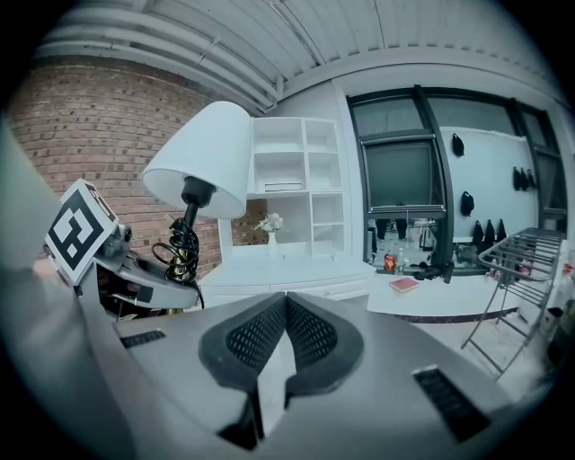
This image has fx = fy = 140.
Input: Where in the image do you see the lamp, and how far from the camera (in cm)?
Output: 201,162, 12.4 centimetres
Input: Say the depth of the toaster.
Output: I can't spot any toaster.
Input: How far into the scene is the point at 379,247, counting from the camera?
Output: 138.9 centimetres from the camera.
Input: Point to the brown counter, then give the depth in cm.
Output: I'd need a view that shows the brown counter, and this one doesn't.
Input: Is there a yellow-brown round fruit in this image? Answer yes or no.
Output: no
